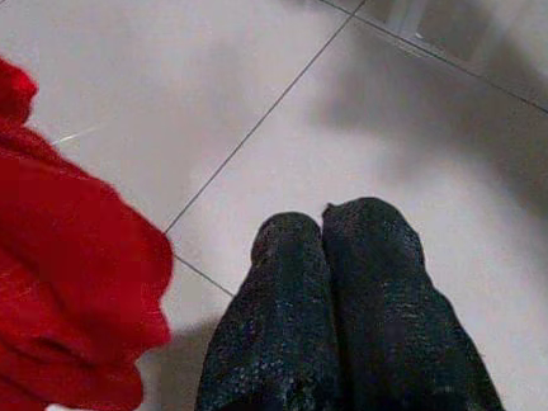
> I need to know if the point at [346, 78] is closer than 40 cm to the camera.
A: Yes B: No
B
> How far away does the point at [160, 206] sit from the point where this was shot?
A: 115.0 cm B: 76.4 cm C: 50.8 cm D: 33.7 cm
B
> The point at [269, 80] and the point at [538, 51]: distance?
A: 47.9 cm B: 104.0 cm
A
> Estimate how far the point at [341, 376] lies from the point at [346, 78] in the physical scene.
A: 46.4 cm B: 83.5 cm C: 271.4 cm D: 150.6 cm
B
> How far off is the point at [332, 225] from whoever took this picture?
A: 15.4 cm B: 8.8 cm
B
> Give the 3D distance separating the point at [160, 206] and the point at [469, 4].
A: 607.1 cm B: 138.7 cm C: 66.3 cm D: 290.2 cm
C
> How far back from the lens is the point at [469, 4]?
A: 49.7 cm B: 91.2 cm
B
